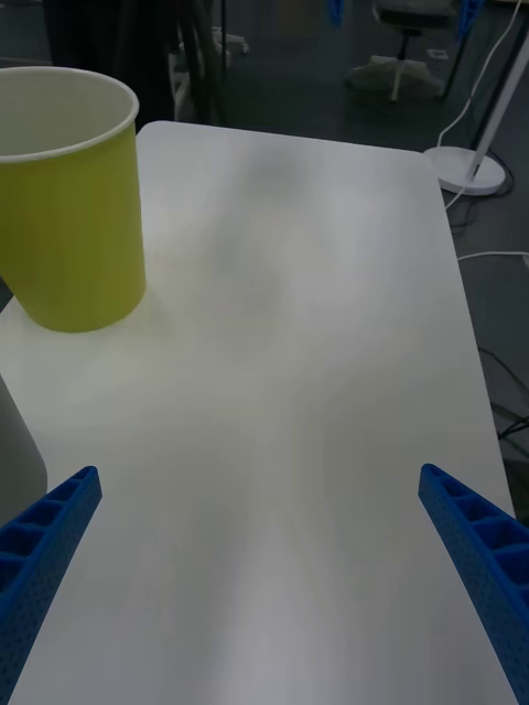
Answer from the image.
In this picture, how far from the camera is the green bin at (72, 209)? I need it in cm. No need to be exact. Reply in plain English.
Along the camera's viewing axis, the green bin at (72, 209) is 40 cm out.

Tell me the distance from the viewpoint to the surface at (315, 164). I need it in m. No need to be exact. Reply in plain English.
In this image, the depth of the surface at (315, 164) is roughly 0.83 m.

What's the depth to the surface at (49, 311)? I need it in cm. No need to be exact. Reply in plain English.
The camera sees the surface at (49, 311) at a depth of 49 cm.

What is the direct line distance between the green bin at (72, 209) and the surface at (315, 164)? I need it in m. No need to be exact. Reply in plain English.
The distance from the green bin at (72, 209) to the surface at (315, 164) is 0.57 m.

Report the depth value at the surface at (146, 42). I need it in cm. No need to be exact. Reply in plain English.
The surface at (146, 42) sits 126 cm from the camera.

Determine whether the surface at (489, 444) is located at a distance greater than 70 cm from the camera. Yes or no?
no

